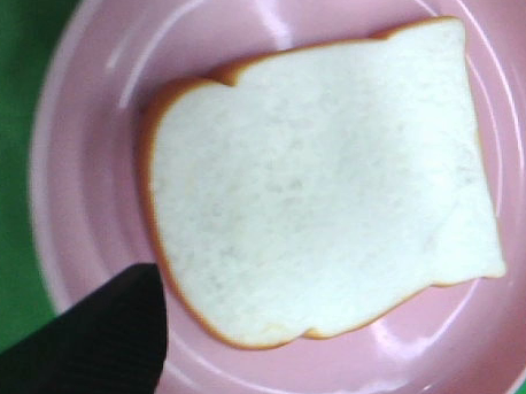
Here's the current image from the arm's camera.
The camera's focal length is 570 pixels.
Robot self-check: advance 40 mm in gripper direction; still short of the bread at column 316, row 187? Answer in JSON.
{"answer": true}

